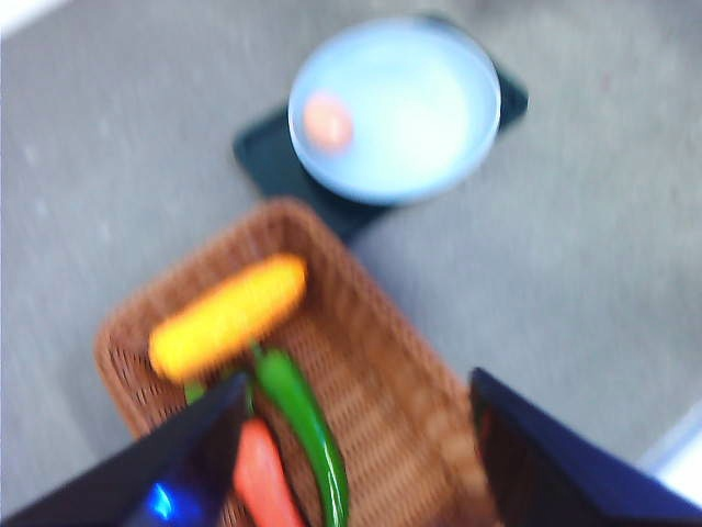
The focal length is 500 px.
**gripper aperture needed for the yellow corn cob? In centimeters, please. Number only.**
5.1

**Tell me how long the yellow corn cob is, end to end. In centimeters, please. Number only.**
13.7

